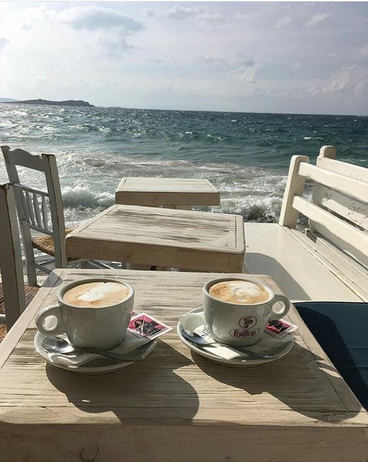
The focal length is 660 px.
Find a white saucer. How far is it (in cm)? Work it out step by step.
Position in the image: (90, 364)
Opposite edges: (38, 353), (146, 355)
Size in pixels = √((146 − 38)² + (355 − 353)²) = 108 px
Actual size ≈ 14.2 cm
Distance = focal length × actual size ÷ size in pixels = 660 × 14.2 ÷ 108 = 86.8 cm
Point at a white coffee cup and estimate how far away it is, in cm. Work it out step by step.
Position in the image: (88, 319)
Opposite edges: (36, 321), (130, 317)
Size in pixels = √((130 − 36)² + (321 − 317)²) = 94 px
Actual size ≈ 12.4 cm
Distance = focal length × actual size ÷ size in pixels = 660 × 12.4 ÷ 94 = 87.1 cm
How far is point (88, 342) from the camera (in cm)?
88.2
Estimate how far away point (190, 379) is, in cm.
87.2
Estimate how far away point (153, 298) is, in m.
1.12
